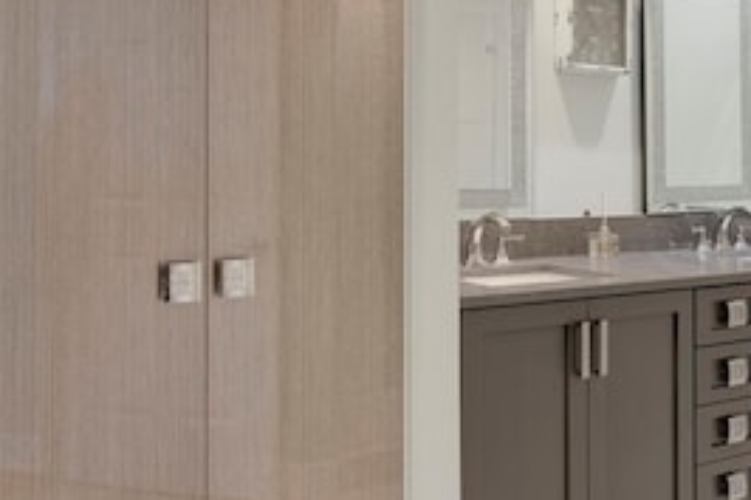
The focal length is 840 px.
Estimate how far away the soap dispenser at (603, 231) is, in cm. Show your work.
Edge pixels: (600, 207), (600, 262)
Actual span ≈ 19.2 cm
Span in the image = 262 − 207 = 55 px
Depth = focal length × actual span ÷ span in the image = 840 × 19.2 ÷ 55 = 293.2 cm
